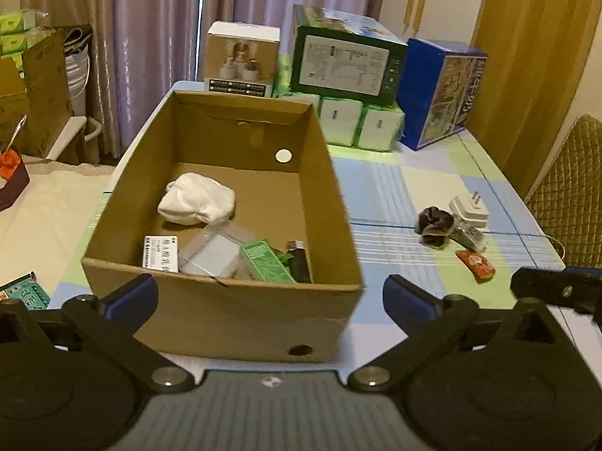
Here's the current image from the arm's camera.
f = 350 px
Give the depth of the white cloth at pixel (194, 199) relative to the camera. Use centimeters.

43.5 centimeters

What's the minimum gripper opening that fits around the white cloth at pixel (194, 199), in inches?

3.4 inches

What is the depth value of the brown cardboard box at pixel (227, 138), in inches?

21.0 inches

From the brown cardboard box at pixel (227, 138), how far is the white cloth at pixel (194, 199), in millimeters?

139 millimeters

